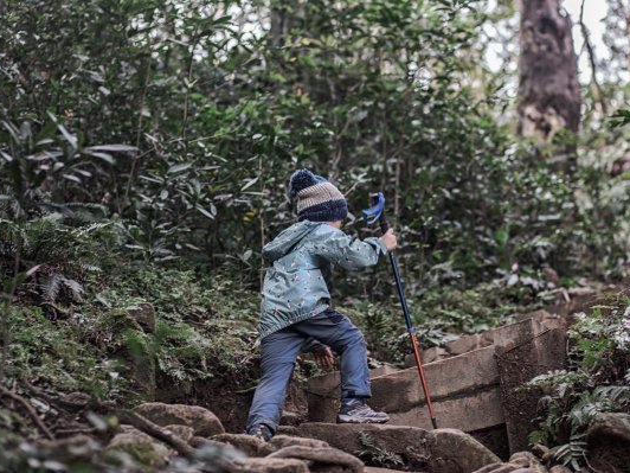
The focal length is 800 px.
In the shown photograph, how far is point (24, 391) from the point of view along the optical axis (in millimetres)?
3586

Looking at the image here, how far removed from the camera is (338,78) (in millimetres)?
9255

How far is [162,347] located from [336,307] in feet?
8.06

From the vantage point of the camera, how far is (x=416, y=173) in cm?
895

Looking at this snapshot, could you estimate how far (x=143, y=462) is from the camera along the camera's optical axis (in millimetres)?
2992

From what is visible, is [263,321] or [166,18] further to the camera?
[166,18]

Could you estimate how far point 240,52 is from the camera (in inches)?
354

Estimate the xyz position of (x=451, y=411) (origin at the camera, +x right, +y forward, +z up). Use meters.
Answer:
(0.88, 5.13, -1.13)

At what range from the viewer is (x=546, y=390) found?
4629 millimetres

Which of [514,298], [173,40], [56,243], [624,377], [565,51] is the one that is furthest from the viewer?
[565,51]

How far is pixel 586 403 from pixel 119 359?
8.52 feet

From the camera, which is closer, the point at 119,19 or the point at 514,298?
the point at 119,19

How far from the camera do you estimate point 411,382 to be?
530 centimetres

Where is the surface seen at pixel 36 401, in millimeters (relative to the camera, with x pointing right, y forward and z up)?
(-1160, 3332, -685)

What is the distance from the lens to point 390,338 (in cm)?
673

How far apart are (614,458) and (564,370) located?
2.69 feet

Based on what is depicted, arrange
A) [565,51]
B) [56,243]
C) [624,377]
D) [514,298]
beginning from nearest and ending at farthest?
1. [624,377]
2. [56,243]
3. [514,298]
4. [565,51]

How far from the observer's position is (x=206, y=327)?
5.73 m

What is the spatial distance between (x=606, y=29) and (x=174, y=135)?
1085cm

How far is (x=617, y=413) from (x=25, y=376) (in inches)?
116

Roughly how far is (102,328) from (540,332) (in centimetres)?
268

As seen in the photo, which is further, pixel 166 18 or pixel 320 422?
pixel 166 18

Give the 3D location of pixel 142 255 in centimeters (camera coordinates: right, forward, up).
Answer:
(-133, 618, -15)
